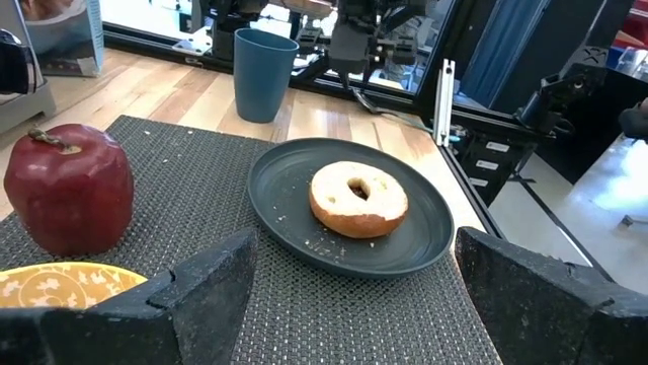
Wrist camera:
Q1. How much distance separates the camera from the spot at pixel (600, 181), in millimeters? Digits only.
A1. 2908

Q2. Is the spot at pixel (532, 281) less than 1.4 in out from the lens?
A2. no

